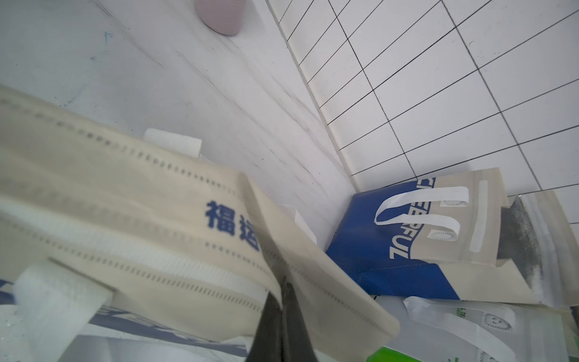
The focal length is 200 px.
Check whether the distance from the camera to pixel (x=485, y=300) exceeds 10 centimeters.
yep
For the log: distance between pixel (x=341, y=22) and pixel (x=376, y=143) in cm?
27.8 centimeters
Determine whether pixel (x=487, y=246) is positioned at a distance of less than 50 centimeters from the camera.
yep
What depth does the camera see pixel (x=341, y=22) at in cm?
47.5 centimeters
Pixel (x=55, y=54) — depth in cm?
28.4 centimeters
